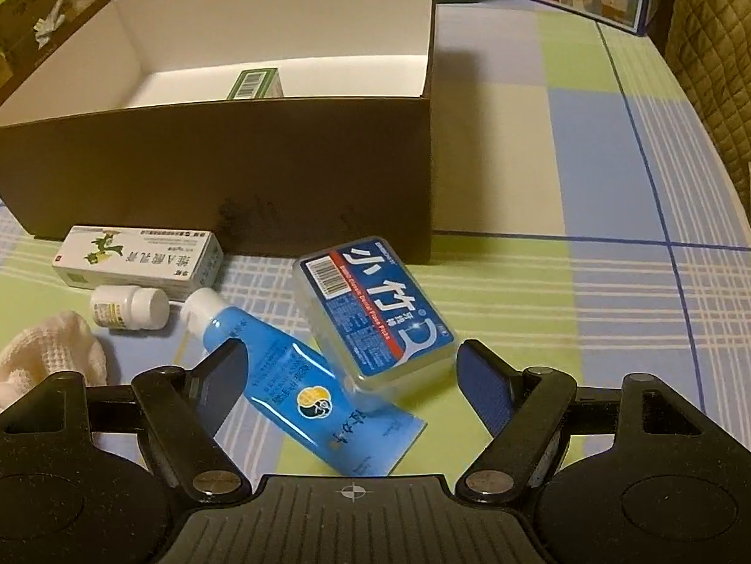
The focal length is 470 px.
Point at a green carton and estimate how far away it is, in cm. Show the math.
Position in the image: (257, 84)
Endpoints: (233, 86), (280, 82)
Size in pixels = √((280 - 233)² + (86 - 82)²) = 47 px
Physical size ≈ 3.5 cm
Distance from the camera = focal length · physical size / size in pixels = 470 · 3.5 / 47 = 35.0 cm
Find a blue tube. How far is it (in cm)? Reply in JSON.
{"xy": [303, 391], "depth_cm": 22.4}
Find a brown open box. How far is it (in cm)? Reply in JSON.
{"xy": [204, 173], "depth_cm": 24.3}
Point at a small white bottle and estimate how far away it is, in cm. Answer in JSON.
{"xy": [130, 305], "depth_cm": 25.5}
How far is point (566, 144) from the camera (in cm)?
32.8
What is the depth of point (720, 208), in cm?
26.9
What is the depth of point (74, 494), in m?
0.048
